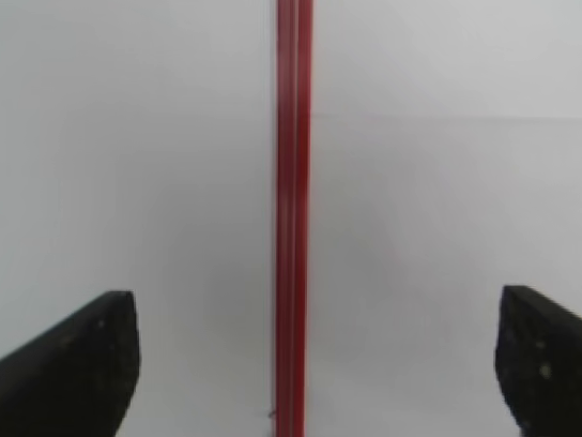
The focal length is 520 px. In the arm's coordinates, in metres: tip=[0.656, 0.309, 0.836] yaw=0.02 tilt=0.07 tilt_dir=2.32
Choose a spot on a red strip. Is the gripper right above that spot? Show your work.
Red strip: pixel (295, 335)
Where the gripper would land: (324, 231)
Offset right in the picture ≈ -0.011 m
Offset up in the picture ≈ -0.042 m
Picture right, in the arm's axes = (cos(yaw), sin(yaw)) = (cos(0.02), sin(0.02)) = (1.000, 0.020)
Picture up, in the arm's axes = (-sin(yaw), cos(yaw)) = (-0.020, 1.000)
Move = offset right × picture right + offset up × picture up = -0.011 × (1.000, 0.020) + (-0.042) × (-0.020, 1.000) = (-0.010, -0.042) m
New position = tip + move = (0.656, 0.309) + (-0.010, -0.042) = (0.646, 0.267) m
Length of the move = √((-0.010)² + (-0.042)²) = 0.043 m
Lined up (within 0.02 m)? 0.043 ≥ 0.02, so no
